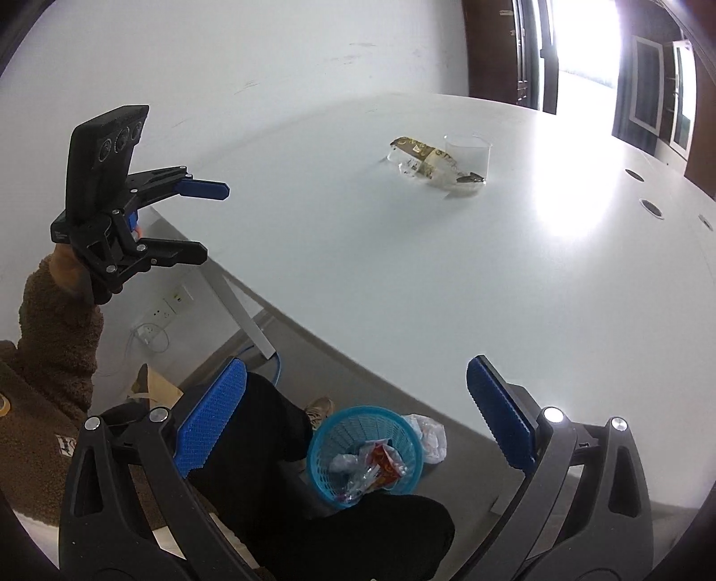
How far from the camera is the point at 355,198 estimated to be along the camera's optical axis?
33.6 centimetres

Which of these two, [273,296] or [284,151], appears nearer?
[273,296]

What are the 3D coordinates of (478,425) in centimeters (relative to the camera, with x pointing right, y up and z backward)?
(7.1, -8.5, -13.6)

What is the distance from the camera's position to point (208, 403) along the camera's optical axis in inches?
2.93

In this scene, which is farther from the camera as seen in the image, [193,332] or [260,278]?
[193,332]

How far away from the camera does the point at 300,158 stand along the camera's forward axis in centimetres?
48.4

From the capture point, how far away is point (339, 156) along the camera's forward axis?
1.492 ft

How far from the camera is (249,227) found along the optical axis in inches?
12.82

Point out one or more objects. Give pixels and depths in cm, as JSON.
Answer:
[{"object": "crumpled white bag", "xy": [430, 436], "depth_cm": 67.8}]

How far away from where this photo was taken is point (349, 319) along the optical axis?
209 mm

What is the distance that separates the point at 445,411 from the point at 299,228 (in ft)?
0.798

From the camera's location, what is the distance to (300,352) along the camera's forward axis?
0.991 meters

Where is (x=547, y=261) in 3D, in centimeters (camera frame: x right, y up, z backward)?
(18.1, 2.1, -21.6)

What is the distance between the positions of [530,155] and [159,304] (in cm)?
106.7

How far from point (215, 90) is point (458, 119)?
2.335 feet

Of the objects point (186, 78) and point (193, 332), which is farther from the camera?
point (193, 332)

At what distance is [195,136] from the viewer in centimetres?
61.7

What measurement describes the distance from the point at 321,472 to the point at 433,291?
23.20 inches
